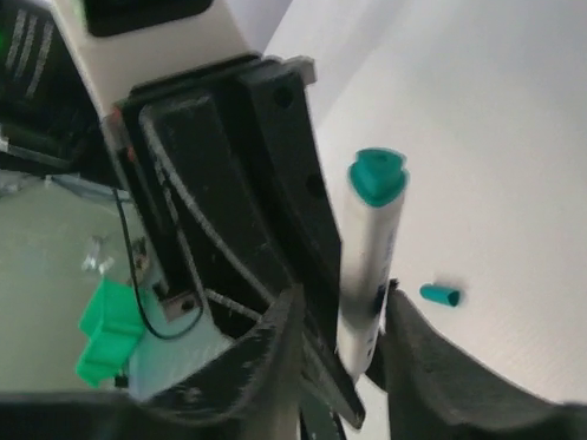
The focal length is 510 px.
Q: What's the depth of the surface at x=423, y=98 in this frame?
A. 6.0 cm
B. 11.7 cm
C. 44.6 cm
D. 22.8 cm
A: C. 44.6 cm
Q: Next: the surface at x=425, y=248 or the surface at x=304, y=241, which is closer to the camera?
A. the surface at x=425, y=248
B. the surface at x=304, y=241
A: B. the surface at x=304, y=241
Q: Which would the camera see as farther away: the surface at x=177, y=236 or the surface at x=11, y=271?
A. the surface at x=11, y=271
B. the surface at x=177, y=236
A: A. the surface at x=11, y=271
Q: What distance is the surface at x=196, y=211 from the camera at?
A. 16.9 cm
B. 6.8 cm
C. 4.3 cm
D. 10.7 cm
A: A. 16.9 cm
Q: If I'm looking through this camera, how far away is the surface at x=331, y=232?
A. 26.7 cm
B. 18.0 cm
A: B. 18.0 cm
